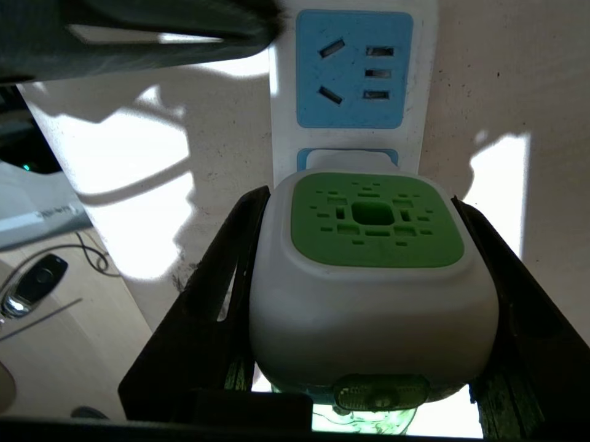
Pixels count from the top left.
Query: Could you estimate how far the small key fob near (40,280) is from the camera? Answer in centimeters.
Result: Around 34.9 cm.
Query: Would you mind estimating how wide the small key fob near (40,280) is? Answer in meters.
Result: Around 0.026 m.
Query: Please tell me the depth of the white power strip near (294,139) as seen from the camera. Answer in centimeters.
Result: Around 16.1 cm.
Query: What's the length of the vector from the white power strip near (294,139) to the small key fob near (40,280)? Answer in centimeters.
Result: Around 31.7 cm.
